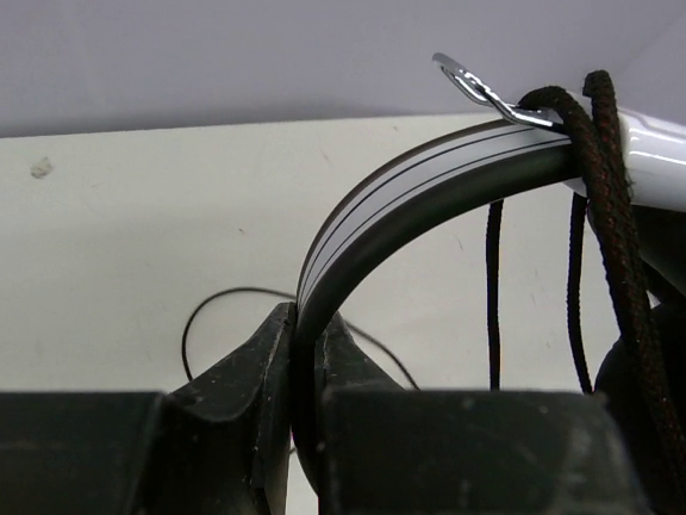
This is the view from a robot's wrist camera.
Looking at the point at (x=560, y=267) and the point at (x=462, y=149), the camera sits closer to the point at (x=462, y=149).
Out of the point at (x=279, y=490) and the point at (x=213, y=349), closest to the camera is the point at (x=279, y=490).
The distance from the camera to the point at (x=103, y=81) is 22.0 inches.
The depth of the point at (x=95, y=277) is 21.7 inches.
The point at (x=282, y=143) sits 27.0 inches from the camera.
